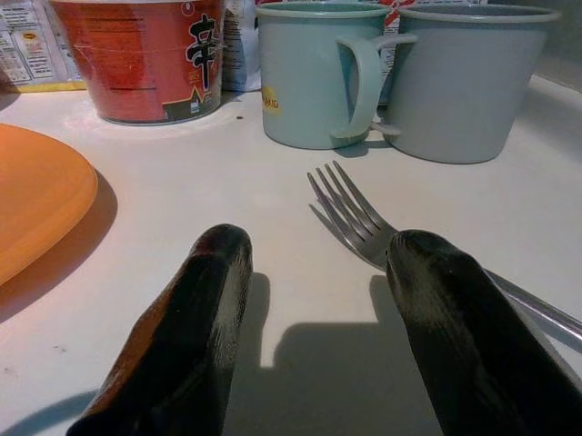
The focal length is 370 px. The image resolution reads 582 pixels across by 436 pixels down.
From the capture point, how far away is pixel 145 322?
0.218 ft

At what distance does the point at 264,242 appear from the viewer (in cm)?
16.3

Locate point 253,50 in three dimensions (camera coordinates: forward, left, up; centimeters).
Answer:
(34.6, 3.3, 15.3)

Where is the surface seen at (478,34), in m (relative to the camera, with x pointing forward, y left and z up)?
(0.186, -0.097, 0.091)

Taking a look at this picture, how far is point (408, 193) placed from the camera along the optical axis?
198mm

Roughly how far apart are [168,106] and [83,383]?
0.222 meters

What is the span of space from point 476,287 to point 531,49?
181 mm

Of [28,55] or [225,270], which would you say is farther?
[28,55]

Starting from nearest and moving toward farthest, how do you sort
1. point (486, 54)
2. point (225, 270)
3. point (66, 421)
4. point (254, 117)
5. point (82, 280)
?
1. point (225, 270)
2. point (66, 421)
3. point (82, 280)
4. point (486, 54)
5. point (254, 117)

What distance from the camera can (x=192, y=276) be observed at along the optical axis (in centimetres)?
7.5

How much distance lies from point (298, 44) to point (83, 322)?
0.176 metres

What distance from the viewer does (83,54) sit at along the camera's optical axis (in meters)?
0.266

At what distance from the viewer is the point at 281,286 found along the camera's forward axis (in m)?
0.140

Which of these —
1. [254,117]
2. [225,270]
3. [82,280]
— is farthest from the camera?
[254,117]

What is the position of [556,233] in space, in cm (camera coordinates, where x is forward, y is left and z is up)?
(16.7, -12.3, -1.0)

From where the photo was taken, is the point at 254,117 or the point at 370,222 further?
the point at 254,117

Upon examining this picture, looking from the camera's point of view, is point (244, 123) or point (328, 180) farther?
point (244, 123)

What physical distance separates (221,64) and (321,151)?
131mm

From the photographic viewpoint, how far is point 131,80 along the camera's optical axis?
0.267 m

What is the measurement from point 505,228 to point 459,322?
0.128m

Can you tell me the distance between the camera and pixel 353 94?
0.707 feet

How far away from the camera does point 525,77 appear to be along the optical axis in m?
0.202

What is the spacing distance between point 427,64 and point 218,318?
0.194m
